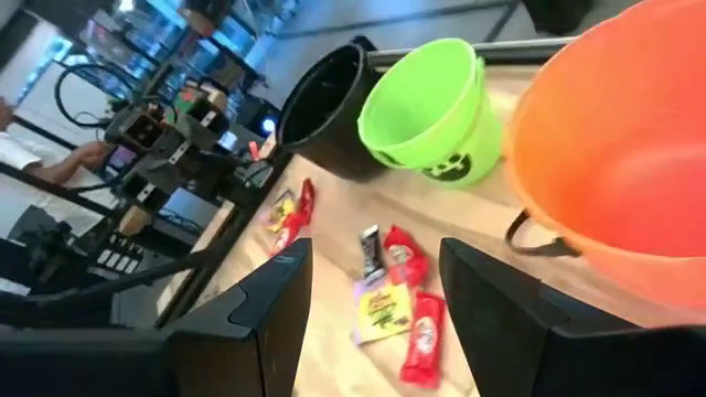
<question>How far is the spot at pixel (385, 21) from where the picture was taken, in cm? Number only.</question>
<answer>223.7</answer>
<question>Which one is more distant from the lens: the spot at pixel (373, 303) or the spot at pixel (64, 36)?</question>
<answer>spot at pixel (64, 36)</answer>
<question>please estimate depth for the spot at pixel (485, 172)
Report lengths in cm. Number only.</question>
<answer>37.7</answer>
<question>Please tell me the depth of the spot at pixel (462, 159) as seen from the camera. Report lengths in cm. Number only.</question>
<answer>36.6</answer>
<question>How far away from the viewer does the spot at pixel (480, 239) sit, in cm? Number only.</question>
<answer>35.0</answer>
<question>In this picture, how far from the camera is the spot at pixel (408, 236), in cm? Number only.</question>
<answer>39.7</answer>
